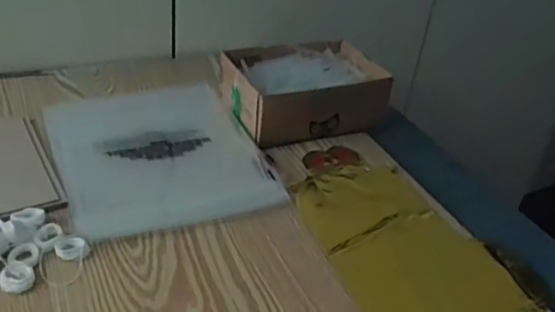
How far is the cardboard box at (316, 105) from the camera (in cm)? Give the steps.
Endpoints: (223, 97), (392, 78)
Physical span ≈ 22.0 cm
Span in pixels = sqrt((392 - 223)^2 + (97 - 78)^2) = 170 px
Focal length ≈ 580 px
Distance from the camera = focal length * physical span / span in pixels = 580 * 22.0 / 170 = 75.1 cm
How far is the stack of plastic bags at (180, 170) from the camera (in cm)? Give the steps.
Endpoints: (62, 183), (257, 147)
Physical span ≈ 22.0 cm
Span in pixels = sqrt((257 - 62)^2 + (183 - 147)^2) = 198 px
Distance from the camera = focal length * physical span / span in pixels = 580 * 22.0 / 198 = 64.4 cm
